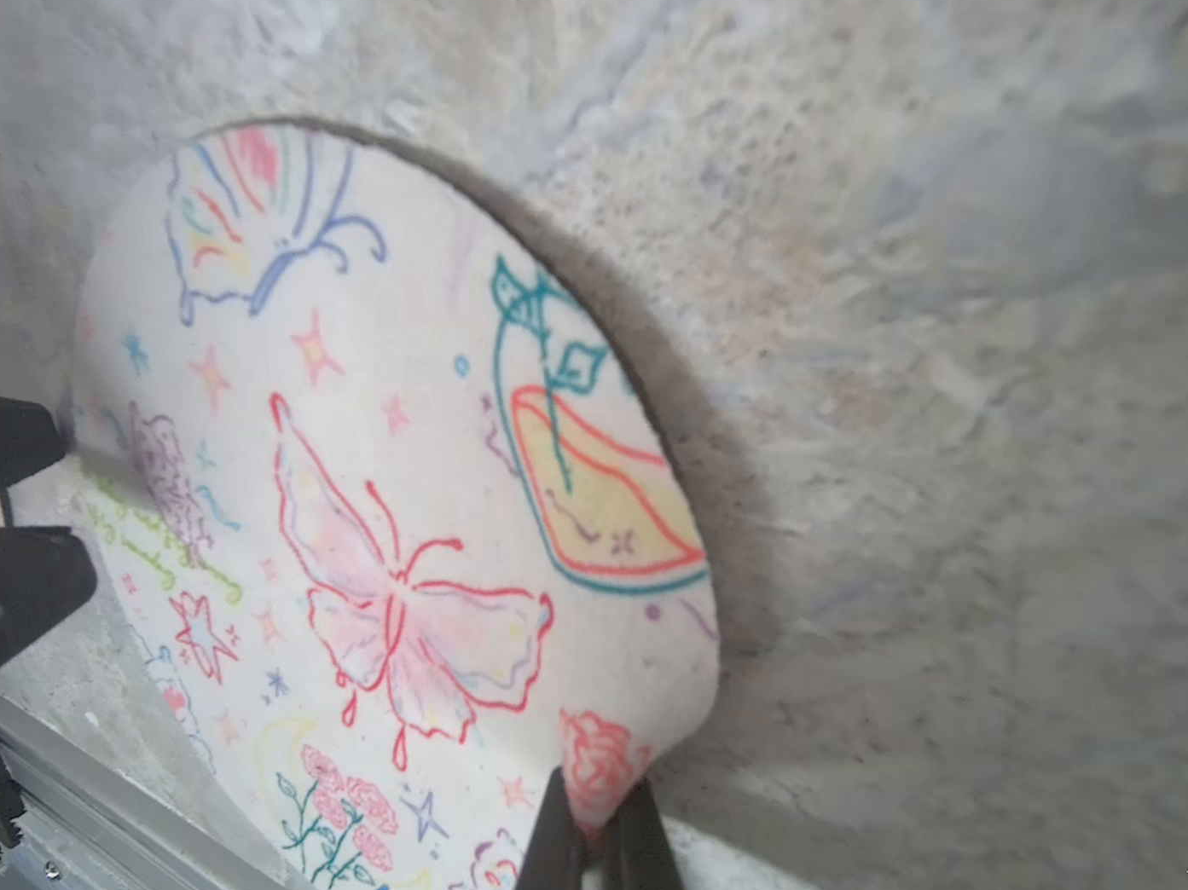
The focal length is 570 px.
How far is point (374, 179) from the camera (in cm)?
7.9
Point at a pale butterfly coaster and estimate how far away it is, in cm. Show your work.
Position in the image: (400, 546)
Endpoints: (102, 236), (629, 785)
Apparent size = √((629 − 102)² + (785 − 236)²) = 761 px
Physical size ≈ 13.3 cm
Depth = focal length × physical size ÷ apparent size = 570 × 13.3 ÷ 761 = 10.0 cm
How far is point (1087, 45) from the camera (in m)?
0.047
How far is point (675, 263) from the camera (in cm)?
6.7
